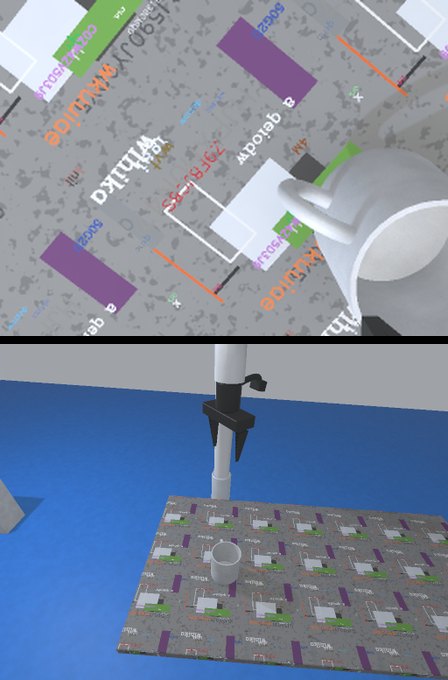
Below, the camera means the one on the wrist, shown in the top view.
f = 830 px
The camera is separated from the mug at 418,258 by 52.2 centimeters.
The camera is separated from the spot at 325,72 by 48.9 centimeters.
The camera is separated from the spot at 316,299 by 52.9 centimeters.
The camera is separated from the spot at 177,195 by 50.3 centimeters.
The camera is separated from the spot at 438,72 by 49.5 centimeters.
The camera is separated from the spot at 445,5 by 48.4 centimeters.
